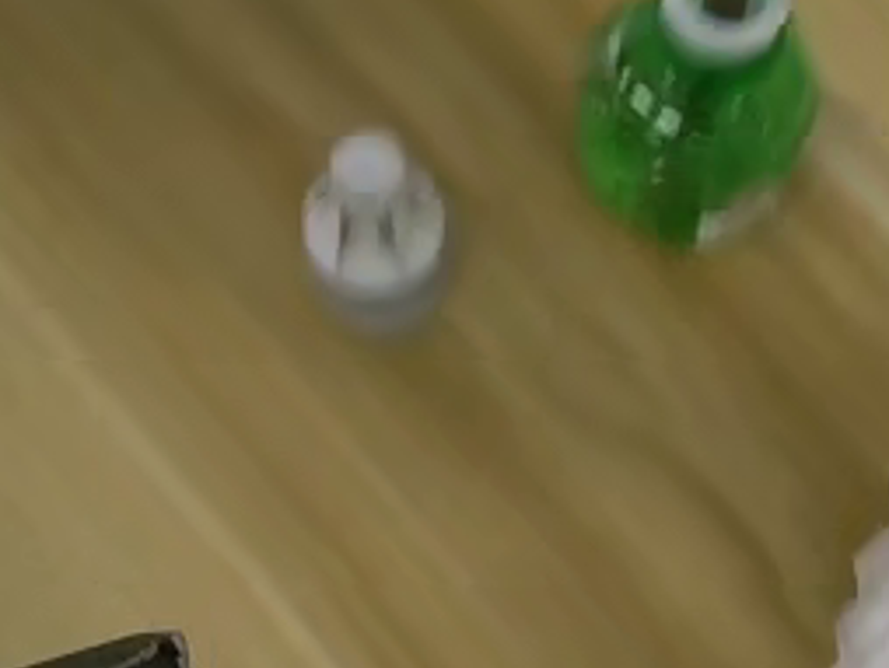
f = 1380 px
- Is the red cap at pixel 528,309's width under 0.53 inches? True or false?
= not in the image
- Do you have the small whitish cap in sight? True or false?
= true
